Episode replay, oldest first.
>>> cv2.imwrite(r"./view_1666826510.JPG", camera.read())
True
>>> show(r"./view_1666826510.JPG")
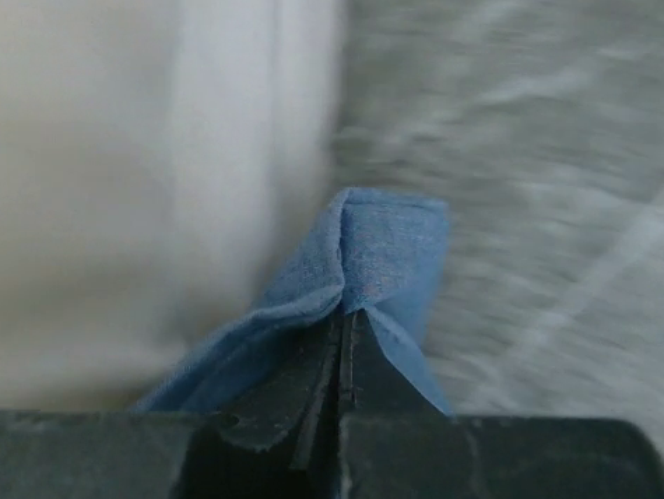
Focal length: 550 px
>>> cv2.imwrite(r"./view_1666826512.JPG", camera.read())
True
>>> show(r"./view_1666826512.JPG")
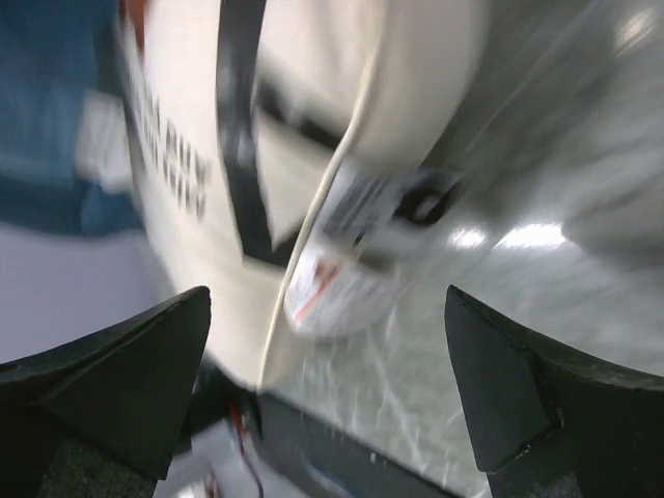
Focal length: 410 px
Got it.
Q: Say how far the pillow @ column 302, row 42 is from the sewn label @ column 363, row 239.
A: About 0.068 meters
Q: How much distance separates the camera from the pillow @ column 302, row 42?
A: About 0.112 meters
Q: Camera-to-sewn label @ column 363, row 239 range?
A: About 0.149 meters
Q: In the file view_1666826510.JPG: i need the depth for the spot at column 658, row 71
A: About 0.196 meters
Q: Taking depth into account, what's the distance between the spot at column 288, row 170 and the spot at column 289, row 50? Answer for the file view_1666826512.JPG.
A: About 0.037 meters
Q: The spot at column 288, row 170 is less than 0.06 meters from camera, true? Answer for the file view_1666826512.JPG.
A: No
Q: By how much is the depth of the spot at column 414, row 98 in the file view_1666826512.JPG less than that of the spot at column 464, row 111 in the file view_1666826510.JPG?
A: 0.130 meters
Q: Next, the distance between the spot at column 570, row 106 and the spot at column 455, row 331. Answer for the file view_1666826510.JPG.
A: About 0.117 meters
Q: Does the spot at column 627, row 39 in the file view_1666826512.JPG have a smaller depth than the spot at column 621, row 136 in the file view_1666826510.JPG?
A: Yes
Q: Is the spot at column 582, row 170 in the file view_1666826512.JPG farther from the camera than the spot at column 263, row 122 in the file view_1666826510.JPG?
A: No
